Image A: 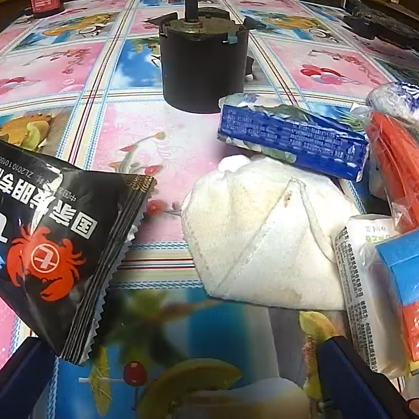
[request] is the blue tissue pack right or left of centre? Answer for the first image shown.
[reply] right
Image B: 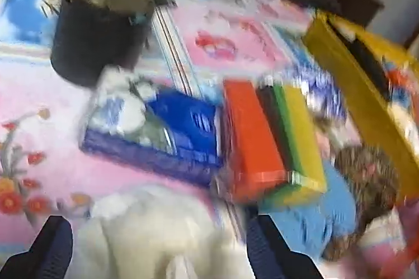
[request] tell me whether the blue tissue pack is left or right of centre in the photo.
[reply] left
